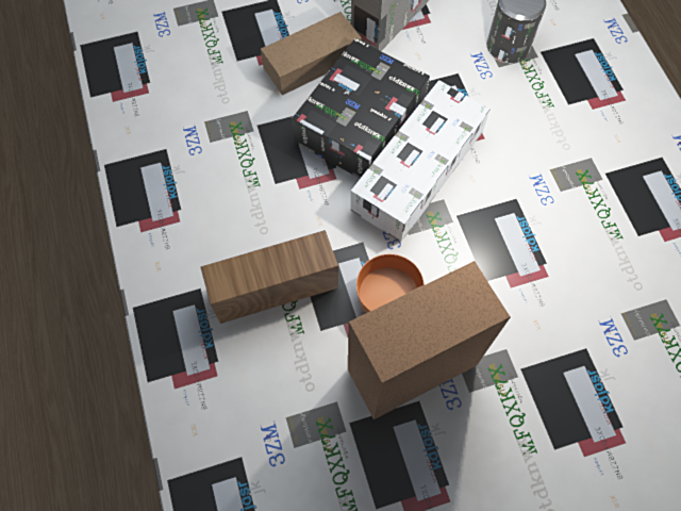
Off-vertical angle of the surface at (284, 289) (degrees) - 0 degrees
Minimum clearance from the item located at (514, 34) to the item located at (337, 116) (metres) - 0.147 m
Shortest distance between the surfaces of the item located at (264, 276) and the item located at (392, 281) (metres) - 0.026 m
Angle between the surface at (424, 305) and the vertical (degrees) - 90 degrees
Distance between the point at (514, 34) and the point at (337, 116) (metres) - 0.319 m
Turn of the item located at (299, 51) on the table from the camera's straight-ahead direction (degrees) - 59 degrees
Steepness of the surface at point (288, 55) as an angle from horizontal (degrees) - 0 degrees
